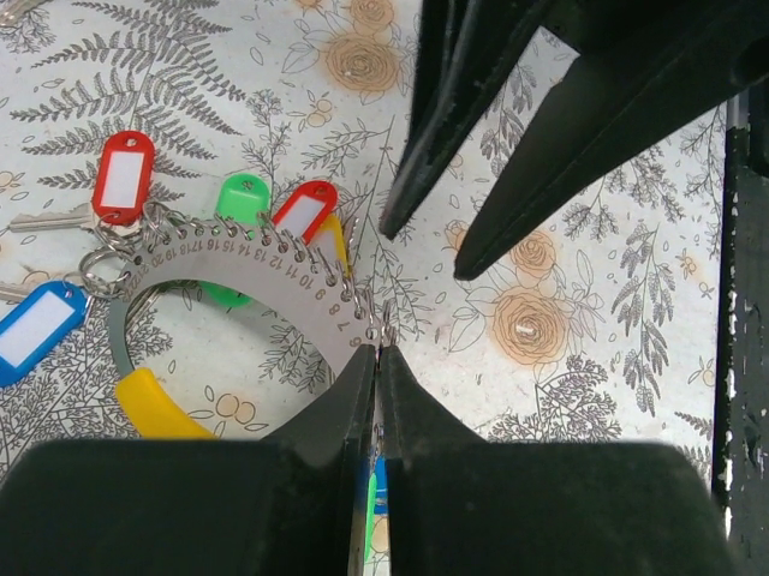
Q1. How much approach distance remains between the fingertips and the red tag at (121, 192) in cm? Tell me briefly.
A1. That'd be 9cm.

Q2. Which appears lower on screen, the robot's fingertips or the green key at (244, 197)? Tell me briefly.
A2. In the image, the robot's fingertips appear lower than the green key at (244, 197).

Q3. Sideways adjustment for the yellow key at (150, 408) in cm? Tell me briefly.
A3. Estimate: 8cm to the left.

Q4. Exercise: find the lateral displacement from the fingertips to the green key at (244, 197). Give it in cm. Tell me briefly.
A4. 6cm to the left to line up with the green key at (244, 197).

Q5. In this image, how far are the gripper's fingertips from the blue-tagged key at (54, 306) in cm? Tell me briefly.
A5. Distance is 14cm.

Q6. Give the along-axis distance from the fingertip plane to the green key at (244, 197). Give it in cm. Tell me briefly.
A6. I'd say 9cm.

